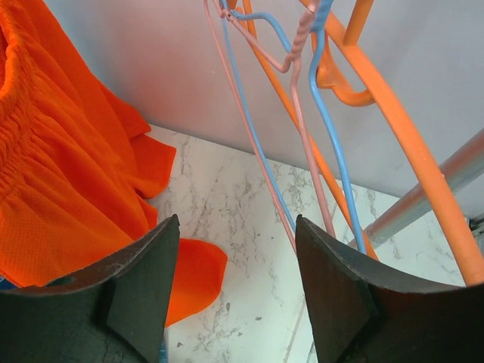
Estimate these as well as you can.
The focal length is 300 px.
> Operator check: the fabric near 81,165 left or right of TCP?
left
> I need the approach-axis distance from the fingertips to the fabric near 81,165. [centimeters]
Roughly 10.3 centimeters ahead of the tips.
